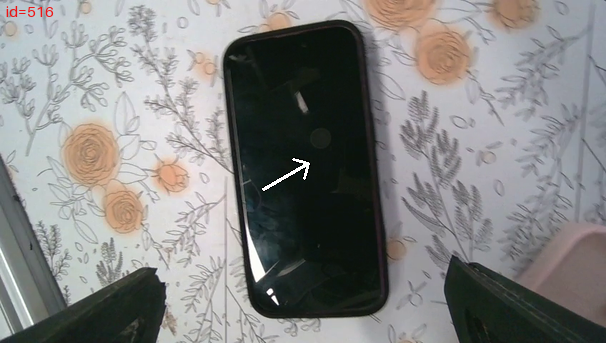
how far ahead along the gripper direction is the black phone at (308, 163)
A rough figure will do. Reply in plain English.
The forward offset of the black phone at (308, 163) from the gripper's fingertips along the gripper's axis is 0.08 metres.
